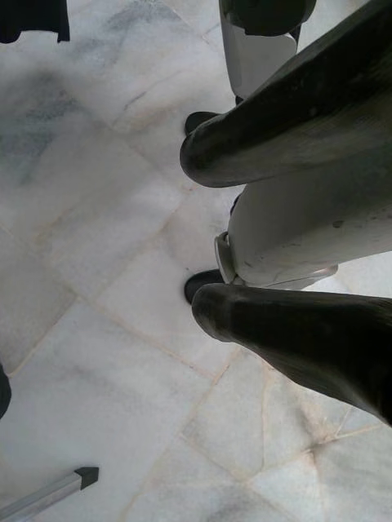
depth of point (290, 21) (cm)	32.4
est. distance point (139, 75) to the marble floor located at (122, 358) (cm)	54.3
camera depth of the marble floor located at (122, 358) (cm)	56.9
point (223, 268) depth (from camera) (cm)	25.9
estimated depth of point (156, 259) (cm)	59.7
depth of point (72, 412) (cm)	54.9
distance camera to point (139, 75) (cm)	64.2
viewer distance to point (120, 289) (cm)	58.3
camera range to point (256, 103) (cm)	6.8
